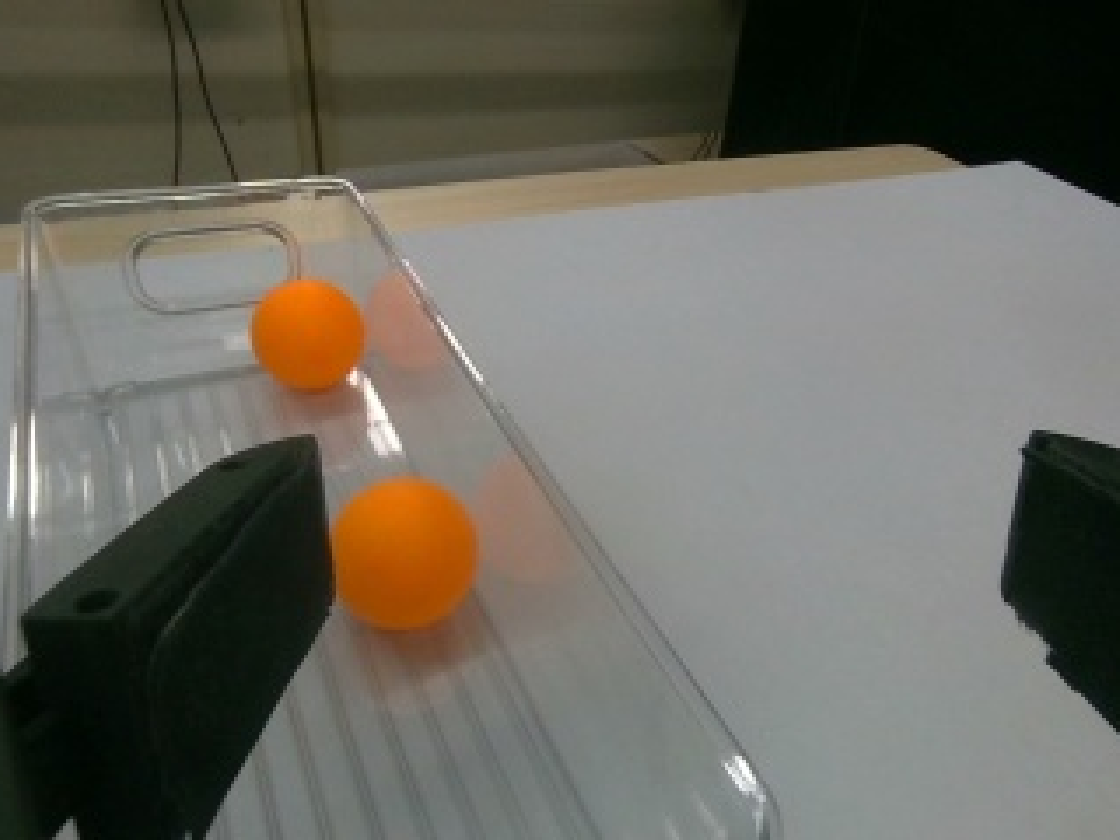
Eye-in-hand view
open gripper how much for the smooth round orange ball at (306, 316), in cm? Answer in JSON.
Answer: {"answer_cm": 3.6}
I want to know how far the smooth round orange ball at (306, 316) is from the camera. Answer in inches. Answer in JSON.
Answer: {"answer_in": 9.8}
